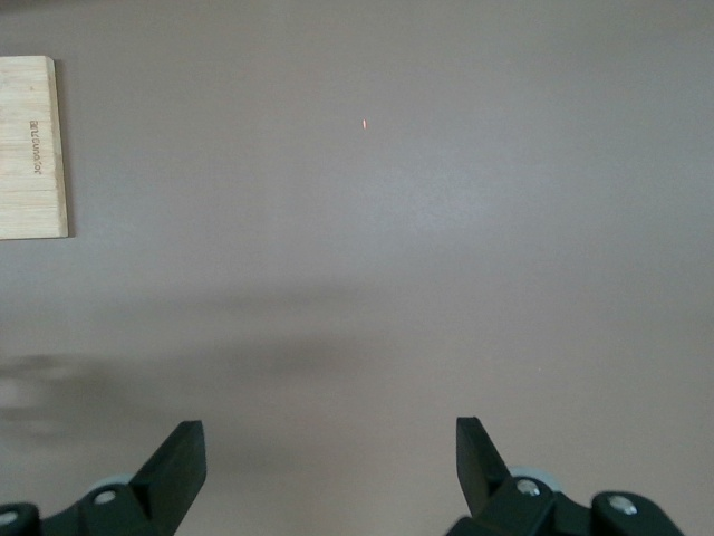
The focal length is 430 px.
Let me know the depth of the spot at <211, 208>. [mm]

approximately 590 mm

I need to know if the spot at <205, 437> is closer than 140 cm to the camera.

yes

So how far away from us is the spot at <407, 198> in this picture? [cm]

approximately 58.4 cm

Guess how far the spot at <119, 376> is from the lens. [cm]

approximately 61.3 cm

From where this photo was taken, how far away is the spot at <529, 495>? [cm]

approximately 10.1 cm

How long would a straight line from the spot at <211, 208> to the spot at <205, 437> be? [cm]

approximately 32.6 cm

